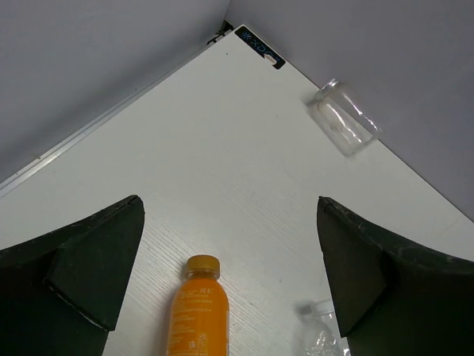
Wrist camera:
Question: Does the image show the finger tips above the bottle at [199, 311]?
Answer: Yes.

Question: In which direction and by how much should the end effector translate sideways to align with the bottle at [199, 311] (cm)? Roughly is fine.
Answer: 3 centimeters to the left.

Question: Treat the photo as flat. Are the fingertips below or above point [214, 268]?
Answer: Above.

